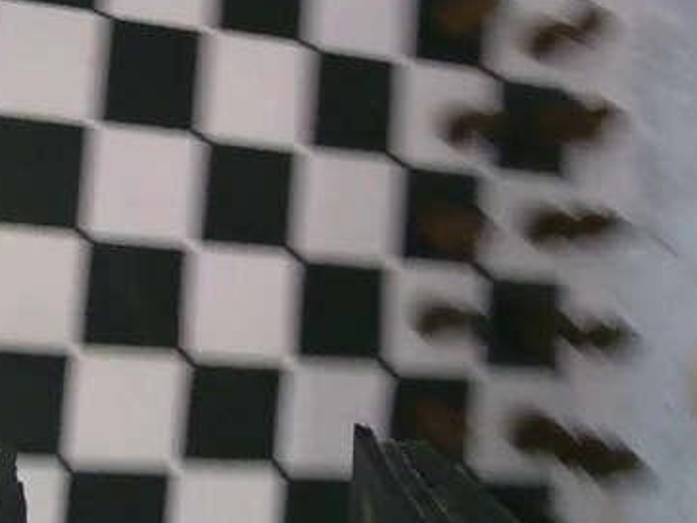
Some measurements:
- the spot at pixel [505, 104] distance from lens: 32.5 cm
- the spot at pixel [47, 208] depth estimate: 25.5 cm
- range to the spot at pixel [653, 435]: 35.5 cm
- lens-to-spot at pixel [58, 174] distance: 25.6 cm
